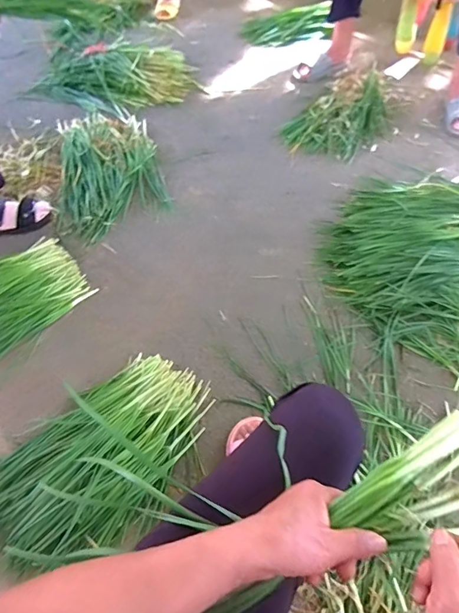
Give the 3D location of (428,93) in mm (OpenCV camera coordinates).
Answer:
(741, -791, 1573)

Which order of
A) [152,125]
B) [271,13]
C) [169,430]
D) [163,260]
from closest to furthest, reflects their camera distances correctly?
1. [169,430]
2. [163,260]
3. [152,125]
4. [271,13]

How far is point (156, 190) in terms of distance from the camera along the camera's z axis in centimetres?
126.9

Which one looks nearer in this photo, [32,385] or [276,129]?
[32,385]

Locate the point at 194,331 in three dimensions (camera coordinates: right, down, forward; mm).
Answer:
(-83, 60, 1014)

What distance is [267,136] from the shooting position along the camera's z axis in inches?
56.34

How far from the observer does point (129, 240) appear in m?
1.177

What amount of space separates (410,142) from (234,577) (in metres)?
1.435

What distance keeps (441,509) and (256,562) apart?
170 mm

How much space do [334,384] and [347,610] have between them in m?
0.404

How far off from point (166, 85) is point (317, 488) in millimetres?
1545

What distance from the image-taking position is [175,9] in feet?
6.407

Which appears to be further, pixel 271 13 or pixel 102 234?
pixel 271 13

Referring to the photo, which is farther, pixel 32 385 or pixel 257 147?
pixel 257 147

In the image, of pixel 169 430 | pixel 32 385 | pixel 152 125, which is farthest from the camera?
pixel 152 125

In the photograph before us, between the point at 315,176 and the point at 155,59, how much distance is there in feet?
2.546

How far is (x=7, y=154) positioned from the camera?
1368 mm

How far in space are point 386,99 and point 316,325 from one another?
103.3cm

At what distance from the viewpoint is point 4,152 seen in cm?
137.0

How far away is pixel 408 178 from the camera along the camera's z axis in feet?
4.274

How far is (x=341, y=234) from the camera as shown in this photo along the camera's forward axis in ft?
3.796

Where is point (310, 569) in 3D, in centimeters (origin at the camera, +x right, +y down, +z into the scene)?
(6.4, 20.8, 33.6)

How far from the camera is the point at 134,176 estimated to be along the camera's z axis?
1.286 meters
